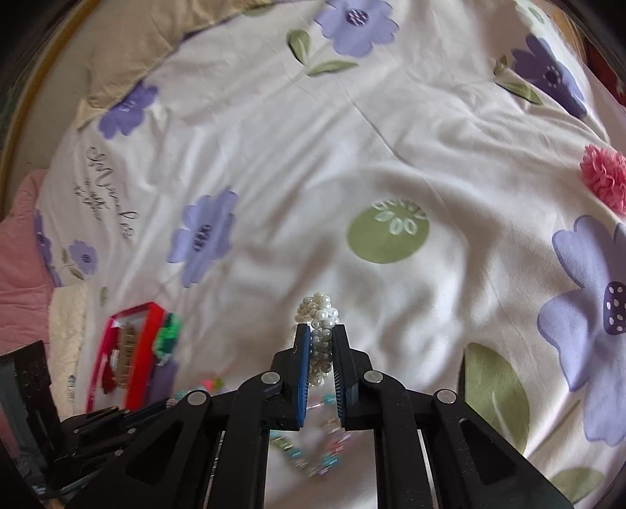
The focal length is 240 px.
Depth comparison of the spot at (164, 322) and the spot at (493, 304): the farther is the spot at (164, 322).
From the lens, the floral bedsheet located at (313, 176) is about 10.5 inches away.
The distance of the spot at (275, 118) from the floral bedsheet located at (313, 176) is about 7.3 inches.
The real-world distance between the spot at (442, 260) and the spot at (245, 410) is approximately 6.0 inches.
